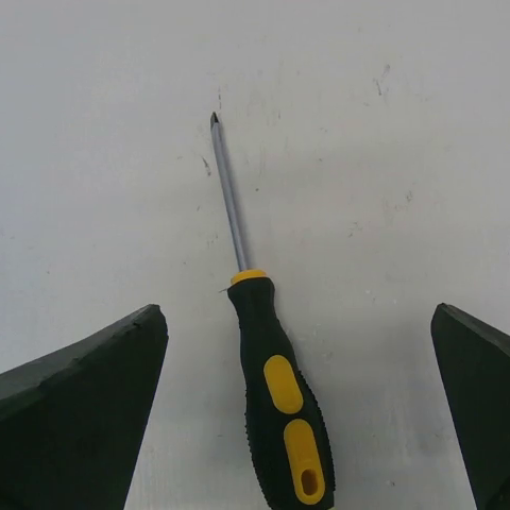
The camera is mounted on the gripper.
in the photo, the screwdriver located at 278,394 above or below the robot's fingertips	Below.
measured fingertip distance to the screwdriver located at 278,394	4 cm.
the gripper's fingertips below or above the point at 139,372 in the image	Above.
